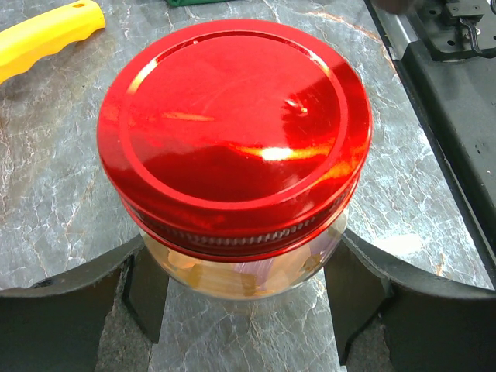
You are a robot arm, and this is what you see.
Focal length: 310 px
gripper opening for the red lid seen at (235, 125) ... 59 millimetres.
